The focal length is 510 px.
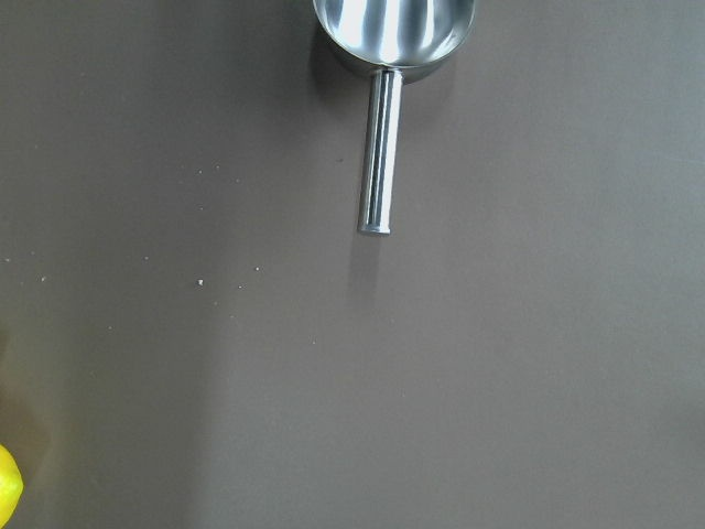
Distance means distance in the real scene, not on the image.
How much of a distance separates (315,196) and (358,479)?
0.631 feet

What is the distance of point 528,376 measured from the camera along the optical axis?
35.3cm

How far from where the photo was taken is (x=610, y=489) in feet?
1.184

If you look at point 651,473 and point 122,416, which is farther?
point 651,473

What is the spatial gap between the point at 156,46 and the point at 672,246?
14.79 inches

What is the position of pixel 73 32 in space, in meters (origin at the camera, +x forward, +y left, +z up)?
(0.320, 0.177, 0.145)

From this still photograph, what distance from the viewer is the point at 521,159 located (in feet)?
1.146

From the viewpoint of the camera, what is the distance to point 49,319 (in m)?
0.323

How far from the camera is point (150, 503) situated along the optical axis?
13.03 inches

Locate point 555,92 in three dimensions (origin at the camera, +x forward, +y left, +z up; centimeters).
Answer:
(35.0, -13.9, 11.8)

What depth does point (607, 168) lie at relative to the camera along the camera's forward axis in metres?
0.355

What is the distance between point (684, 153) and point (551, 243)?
117 mm

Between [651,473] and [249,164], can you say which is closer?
[249,164]

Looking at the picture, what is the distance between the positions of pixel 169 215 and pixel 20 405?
0.500ft

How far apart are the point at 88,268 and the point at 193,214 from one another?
7.4cm

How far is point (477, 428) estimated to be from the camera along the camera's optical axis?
35.1 cm

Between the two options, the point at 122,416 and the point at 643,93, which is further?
the point at 643,93

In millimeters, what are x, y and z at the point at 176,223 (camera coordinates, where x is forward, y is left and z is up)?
(329, 114, 26)

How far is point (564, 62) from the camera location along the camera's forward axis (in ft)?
1.150

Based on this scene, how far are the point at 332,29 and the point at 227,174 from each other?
0.111 metres

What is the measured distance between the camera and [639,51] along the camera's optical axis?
1.166 ft
